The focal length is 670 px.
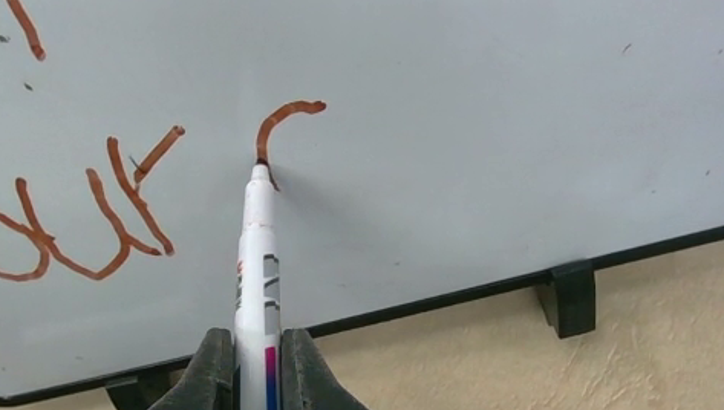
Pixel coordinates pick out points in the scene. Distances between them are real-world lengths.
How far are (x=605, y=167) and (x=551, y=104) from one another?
29mm

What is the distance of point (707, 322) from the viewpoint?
0.829 ft

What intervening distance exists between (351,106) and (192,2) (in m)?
0.049

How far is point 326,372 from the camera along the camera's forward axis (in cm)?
11.4

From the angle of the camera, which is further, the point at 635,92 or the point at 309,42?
the point at 635,92

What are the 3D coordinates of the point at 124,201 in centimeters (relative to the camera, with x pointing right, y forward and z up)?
(-7.1, 19.1, 0.1)

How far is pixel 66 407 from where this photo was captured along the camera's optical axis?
0.254m

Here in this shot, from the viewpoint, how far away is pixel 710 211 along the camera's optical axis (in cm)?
22.2

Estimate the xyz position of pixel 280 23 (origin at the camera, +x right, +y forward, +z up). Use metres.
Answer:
(-0.021, 0.166, 0.044)

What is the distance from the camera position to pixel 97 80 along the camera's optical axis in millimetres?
168

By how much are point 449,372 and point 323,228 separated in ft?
0.280

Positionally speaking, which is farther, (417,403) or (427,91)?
(417,403)

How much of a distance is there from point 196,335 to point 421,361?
0.086 m

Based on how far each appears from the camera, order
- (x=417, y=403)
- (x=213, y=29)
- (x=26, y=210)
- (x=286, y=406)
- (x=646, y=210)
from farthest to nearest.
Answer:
(x=417, y=403)
(x=646, y=210)
(x=26, y=210)
(x=213, y=29)
(x=286, y=406)

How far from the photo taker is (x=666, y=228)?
0.223m

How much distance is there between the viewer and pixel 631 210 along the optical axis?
0.216 meters

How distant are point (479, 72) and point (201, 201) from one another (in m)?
0.085

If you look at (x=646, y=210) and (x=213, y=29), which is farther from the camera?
(x=646, y=210)

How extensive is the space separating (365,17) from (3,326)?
15.8 centimetres

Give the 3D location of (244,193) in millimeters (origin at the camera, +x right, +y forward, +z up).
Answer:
(-35, 194, 3)

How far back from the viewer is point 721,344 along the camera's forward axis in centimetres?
25.1

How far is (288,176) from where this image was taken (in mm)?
193

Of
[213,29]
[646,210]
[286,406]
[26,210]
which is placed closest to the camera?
[286,406]
